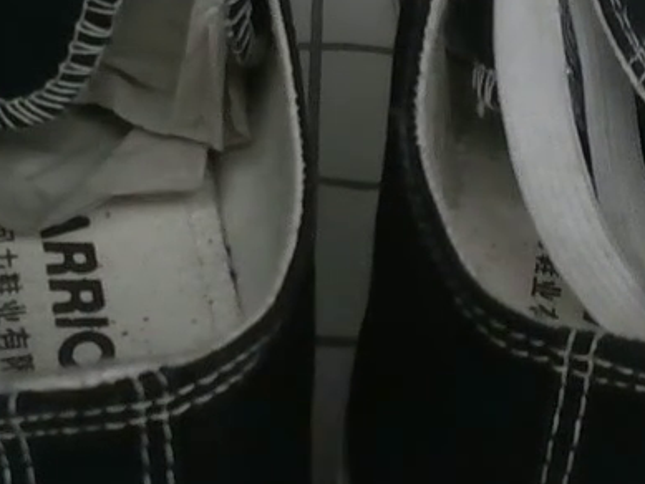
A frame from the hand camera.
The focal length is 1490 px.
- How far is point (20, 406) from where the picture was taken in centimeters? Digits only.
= 15.4
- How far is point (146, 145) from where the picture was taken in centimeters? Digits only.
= 23.8
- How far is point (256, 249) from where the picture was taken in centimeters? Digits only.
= 23.4
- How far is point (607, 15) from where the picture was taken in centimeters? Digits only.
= 23.2
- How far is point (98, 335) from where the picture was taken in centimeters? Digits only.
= 23.4
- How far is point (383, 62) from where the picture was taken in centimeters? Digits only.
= 31.5
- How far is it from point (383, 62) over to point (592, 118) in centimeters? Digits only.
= 9.2
